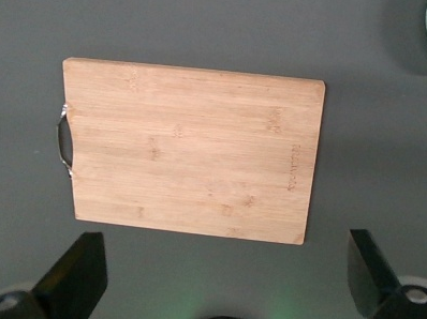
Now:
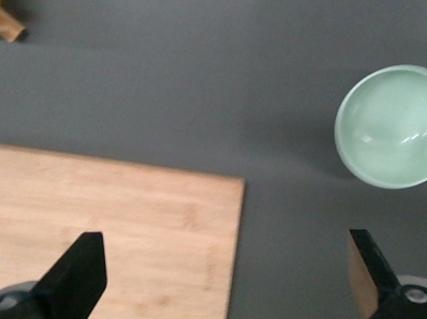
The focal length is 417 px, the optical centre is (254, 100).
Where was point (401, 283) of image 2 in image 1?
on the gripper
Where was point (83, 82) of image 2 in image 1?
out of view
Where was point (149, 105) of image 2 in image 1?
[228, 9]
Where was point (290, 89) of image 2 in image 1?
out of view
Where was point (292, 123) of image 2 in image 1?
[374, 20]
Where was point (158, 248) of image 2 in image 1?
[242, 152]
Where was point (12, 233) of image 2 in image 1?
[102, 143]
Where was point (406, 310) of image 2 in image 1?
on the gripper
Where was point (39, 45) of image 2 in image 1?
out of view
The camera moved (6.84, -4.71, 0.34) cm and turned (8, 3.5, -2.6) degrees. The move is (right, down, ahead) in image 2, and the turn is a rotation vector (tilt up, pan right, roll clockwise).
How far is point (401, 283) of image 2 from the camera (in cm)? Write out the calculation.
Same point in image 1: it moves with the camera, so can't triangulate
Estimated depth: about 12.0 cm
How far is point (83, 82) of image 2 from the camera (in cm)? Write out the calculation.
Same point in image 1: out of view, so can't triangulate
Estimated depth: about 50.0 cm
